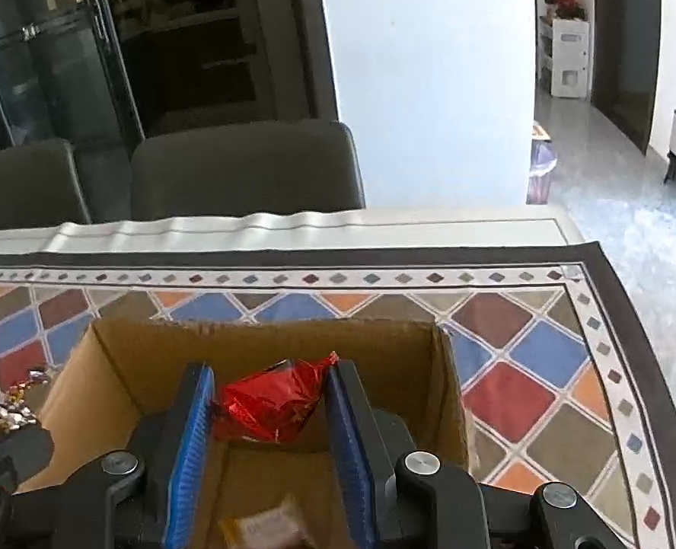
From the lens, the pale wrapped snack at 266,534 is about 28.0 centimetres away.
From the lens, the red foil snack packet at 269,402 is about 11.3 centimetres away.
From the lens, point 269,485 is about 32.6 centimetres away.
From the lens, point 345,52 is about 120.2 centimetres away.
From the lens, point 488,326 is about 46.0 centimetres away.
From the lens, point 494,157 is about 137.1 centimetres away.
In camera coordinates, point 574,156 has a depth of 231.7 centimetres.
